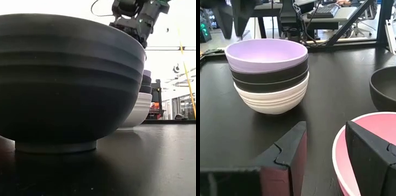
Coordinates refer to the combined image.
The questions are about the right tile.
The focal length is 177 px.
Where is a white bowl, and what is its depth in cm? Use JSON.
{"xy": [271, 96], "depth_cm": 29.7}
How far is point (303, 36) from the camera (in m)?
0.744
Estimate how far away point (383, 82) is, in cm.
35.6
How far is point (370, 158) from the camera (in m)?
0.072
